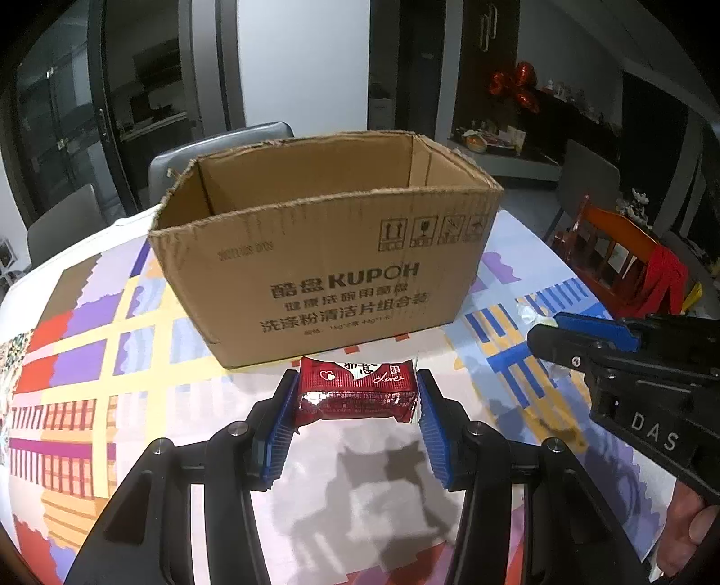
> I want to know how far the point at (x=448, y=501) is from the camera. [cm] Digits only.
16.1
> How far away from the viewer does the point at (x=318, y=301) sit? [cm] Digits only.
19.4
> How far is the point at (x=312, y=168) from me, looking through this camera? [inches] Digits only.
10.0
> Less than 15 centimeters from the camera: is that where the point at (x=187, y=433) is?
No
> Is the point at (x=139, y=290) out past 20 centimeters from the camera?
Yes
